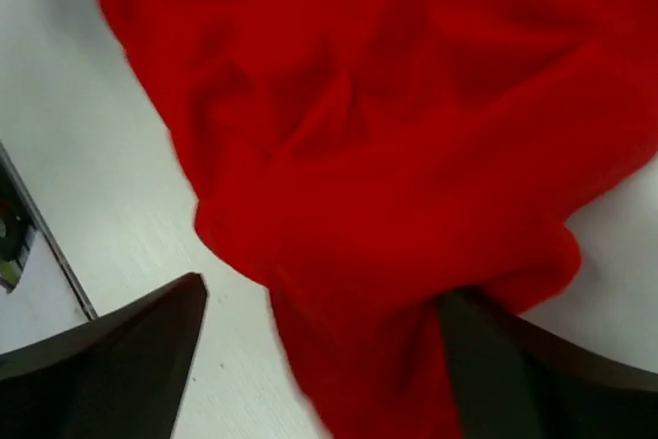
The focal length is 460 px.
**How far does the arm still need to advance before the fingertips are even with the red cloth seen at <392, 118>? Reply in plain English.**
The remaining forward travel before the fingers are even with the red cloth seen at <392, 118> is 7.5 cm.

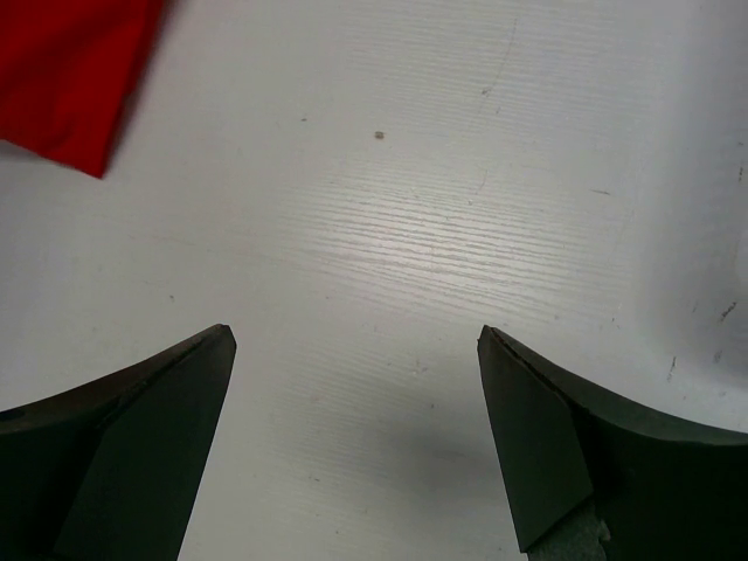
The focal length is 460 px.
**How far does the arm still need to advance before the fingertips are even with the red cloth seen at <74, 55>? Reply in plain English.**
The remaining forward travel before the fingers are even with the red cloth seen at <74, 55> is 27.0 cm.

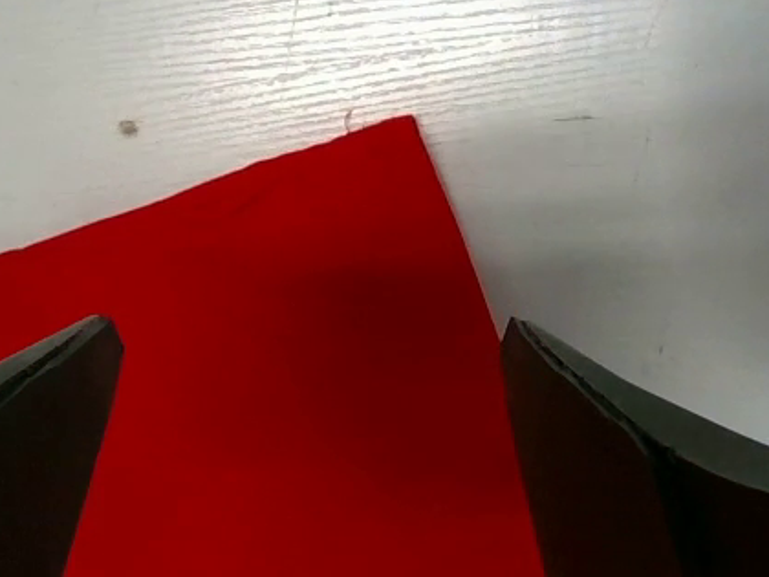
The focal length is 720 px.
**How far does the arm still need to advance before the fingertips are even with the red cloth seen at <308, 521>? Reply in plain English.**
The remaining forward travel before the fingers are even with the red cloth seen at <308, 521> is 0.8 cm.

